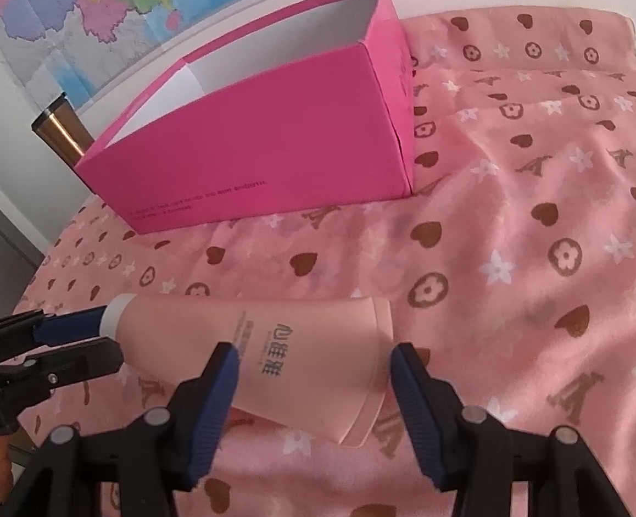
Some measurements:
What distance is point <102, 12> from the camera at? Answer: It's about 35.4 cm away.
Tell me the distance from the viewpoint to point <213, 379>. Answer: Roughly 9.1 cm.
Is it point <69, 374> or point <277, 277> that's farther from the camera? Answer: Point <277, 277> is more distant.
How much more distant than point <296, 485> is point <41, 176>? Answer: By about 69.1 cm.
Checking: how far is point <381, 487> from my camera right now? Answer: It's about 10.9 cm away.
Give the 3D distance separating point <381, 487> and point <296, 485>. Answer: roughly 3.7 cm
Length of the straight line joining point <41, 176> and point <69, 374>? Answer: Straight line: 110.2 cm.
